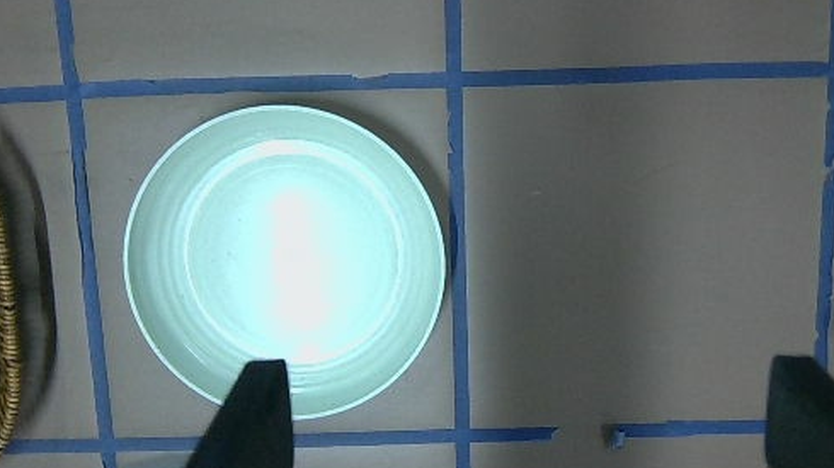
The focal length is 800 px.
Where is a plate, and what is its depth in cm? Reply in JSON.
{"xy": [283, 237], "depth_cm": 50.1}
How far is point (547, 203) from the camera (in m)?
0.506
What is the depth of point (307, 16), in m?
0.486
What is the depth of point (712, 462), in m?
0.535
